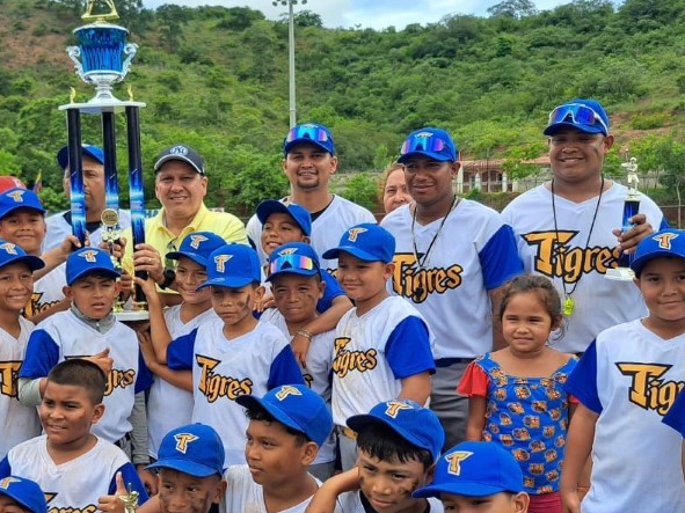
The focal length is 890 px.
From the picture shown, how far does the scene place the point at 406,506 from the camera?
304 centimetres

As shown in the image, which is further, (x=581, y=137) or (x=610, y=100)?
(x=610, y=100)

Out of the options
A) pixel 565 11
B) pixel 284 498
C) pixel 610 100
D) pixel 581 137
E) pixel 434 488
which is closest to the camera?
pixel 434 488

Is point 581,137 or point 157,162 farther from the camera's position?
point 157,162

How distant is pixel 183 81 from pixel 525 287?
215ft

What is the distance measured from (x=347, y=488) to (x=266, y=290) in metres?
1.28

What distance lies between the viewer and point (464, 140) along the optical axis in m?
49.7

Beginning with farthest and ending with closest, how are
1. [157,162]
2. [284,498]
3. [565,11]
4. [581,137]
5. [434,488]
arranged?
1. [565,11]
2. [157,162]
3. [581,137]
4. [284,498]
5. [434,488]

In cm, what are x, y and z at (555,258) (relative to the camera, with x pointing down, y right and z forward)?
(2, 95, 423)

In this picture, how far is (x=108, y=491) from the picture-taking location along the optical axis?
354cm

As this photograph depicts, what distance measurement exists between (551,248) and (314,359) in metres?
1.18

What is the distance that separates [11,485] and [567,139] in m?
2.77

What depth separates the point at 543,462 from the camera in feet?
12.8

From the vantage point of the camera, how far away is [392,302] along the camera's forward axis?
388 centimetres

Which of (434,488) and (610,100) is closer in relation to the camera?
(434,488)

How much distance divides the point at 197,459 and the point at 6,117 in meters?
56.0

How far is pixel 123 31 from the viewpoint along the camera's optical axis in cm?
474

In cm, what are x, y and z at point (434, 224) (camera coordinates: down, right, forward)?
(-15, 43, 444)

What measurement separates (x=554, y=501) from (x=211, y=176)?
117 ft

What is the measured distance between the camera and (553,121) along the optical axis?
161 inches

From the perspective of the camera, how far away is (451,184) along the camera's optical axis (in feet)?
14.5

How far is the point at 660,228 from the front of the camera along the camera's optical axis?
4.01 metres

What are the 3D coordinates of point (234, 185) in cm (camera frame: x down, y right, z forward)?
(-295, -458, 3793)
